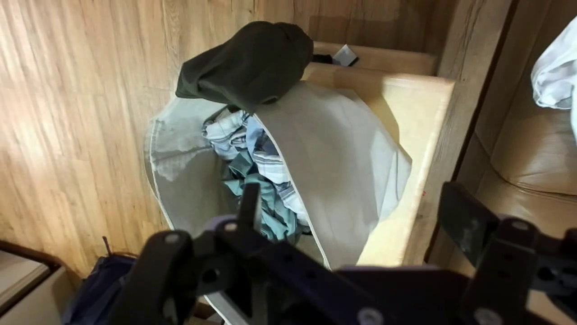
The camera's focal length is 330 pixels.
What is the Euclidean distance between the white garment @ column 557, row 72 and the teal cloth @ column 274, row 216, in centimetres? Round it. Reply in plain English.
Straight-line distance, the white garment @ column 557, row 72 to the teal cloth @ column 274, row 216: 57 centimetres.
Report the depth value at the point at column 160, row 203. Give it in centimetres. Round it. Use a full sentence.
In camera coordinates, the point at column 160, row 203 has a depth of 56 centimetres.
In terms of distance to the camera, which is greater: the teal cloth @ column 274, row 216 or the point at column 20, row 75? Use a full sentence.
Of the teal cloth @ column 274, row 216 and the point at column 20, row 75, the one sitting further away is the point at column 20, row 75.
